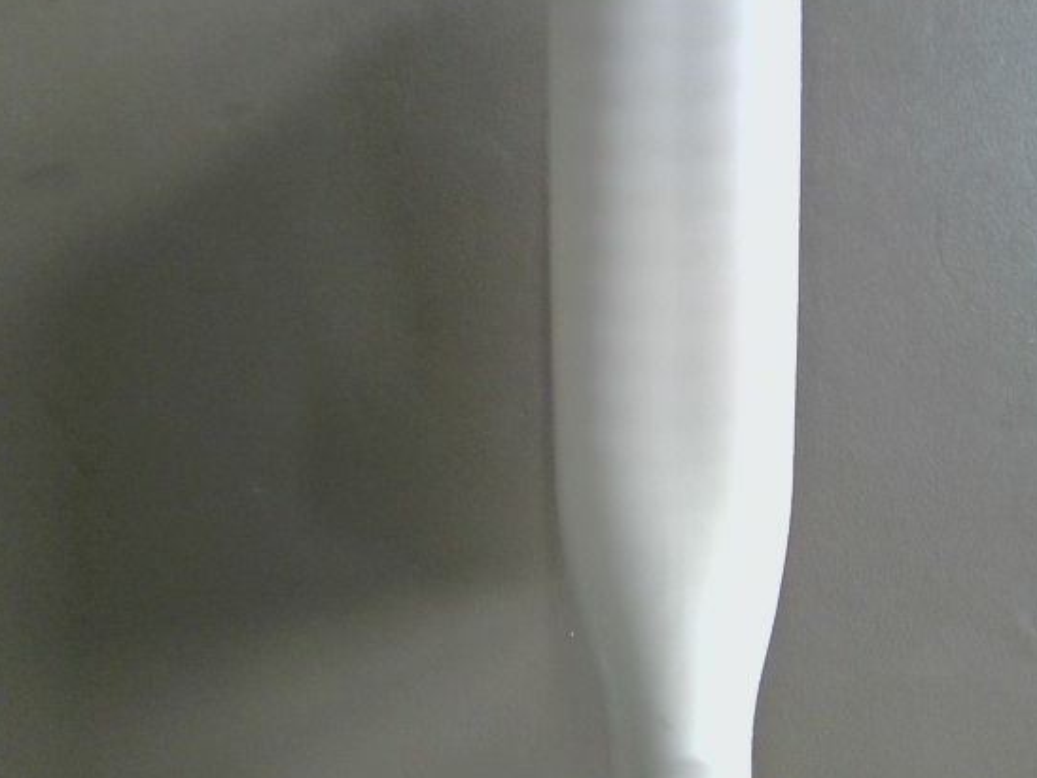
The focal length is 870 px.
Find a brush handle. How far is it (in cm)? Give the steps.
Location: (676, 10)
Opposite edges: (553, 371), (793, 371)
Apparent size = 793 - 553 = 240 px
True size: about 3.1 cm
Depth = focal length * true size / apparent size = 870 * 3.1 / 240 = 11.2 cm
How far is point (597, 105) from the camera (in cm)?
10.7
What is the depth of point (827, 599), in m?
0.22
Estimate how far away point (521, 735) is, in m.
0.22
